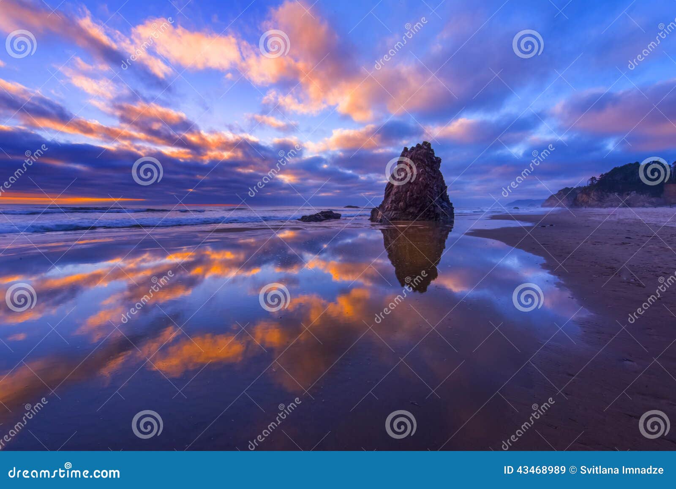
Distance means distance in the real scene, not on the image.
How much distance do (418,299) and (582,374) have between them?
3.76 m

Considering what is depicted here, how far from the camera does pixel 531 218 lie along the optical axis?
4997 centimetres

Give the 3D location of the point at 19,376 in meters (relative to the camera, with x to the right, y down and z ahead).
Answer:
(-5.46, 2.25, 4.26)

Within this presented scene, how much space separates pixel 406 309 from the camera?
6754mm

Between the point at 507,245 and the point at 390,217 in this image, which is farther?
the point at 390,217

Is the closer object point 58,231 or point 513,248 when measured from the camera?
point 513,248

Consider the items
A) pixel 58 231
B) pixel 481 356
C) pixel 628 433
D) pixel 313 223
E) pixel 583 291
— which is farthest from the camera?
pixel 313 223

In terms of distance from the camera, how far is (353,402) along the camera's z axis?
3598 mm

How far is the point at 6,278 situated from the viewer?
950cm

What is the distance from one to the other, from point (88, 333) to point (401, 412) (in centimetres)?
690

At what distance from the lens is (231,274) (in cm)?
995

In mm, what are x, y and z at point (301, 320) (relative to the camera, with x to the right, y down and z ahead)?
(-899, 1886, 6191)

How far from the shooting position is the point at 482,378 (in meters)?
4.03

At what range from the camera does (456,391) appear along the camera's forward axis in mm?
3773

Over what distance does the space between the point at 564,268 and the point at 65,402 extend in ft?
50.2

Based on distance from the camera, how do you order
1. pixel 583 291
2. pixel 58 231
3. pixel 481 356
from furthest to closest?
pixel 58 231 → pixel 583 291 → pixel 481 356

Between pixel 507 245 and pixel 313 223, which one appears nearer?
pixel 507 245

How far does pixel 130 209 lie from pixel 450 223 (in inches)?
2609

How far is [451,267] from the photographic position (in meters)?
11.0

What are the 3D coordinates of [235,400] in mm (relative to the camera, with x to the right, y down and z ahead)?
(-1510, 2297, 3652)

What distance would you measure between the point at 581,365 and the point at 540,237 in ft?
70.1

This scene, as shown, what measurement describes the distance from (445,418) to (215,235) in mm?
23578

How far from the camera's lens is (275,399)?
365 cm
